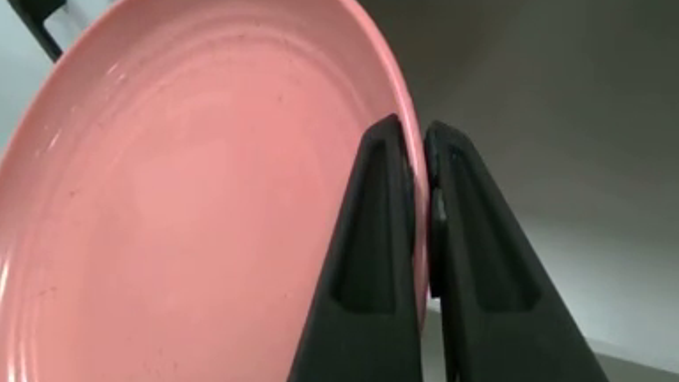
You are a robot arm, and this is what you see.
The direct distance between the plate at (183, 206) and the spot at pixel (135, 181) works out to 2.2 centimeters.
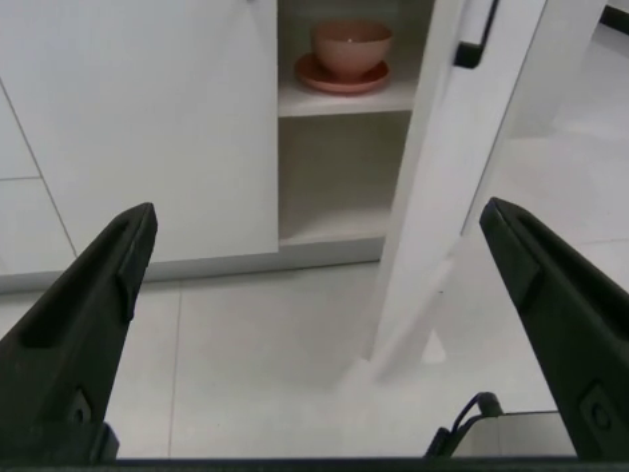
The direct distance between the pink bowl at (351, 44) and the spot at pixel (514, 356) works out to 64.6 centimeters.
